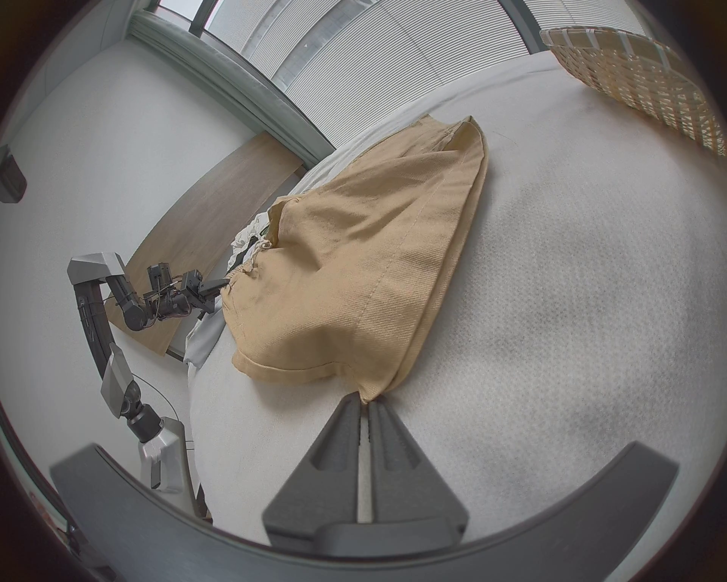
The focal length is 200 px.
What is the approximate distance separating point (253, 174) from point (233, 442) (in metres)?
1.369

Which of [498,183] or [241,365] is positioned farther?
[241,365]

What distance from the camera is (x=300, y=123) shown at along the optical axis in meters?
1.001

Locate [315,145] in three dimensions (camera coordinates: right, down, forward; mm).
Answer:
(-322, -1003, 1135)

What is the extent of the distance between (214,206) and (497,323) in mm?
1278

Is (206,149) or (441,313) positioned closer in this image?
(441,313)

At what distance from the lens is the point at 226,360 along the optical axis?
266 millimetres

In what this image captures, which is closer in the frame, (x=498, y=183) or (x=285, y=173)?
(x=498, y=183)

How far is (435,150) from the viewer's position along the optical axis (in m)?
0.154

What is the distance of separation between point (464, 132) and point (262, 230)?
583mm

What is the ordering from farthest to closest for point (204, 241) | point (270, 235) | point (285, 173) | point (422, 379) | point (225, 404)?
point (285, 173) > point (204, 241) > point (270, 235) > point (225, 404) > point (422, 379)

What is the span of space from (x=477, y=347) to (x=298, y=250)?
0.227 meters

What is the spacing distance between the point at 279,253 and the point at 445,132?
0.938ft

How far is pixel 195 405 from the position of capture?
0.274 m

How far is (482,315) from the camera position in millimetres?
69

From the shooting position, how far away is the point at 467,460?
45 mm

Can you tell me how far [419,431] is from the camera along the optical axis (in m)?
0.061

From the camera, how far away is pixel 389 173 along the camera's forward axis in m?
0.169

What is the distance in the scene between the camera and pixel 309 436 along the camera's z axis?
9.1 centimetres

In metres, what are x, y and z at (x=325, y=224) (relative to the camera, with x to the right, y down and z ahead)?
(-0.040, -0.073, 0.204)

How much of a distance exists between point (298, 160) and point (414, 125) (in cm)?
127.3

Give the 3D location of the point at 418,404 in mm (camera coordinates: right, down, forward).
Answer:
(21, 43, 67)

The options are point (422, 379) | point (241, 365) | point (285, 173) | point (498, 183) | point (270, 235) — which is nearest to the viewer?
point (422, 379)
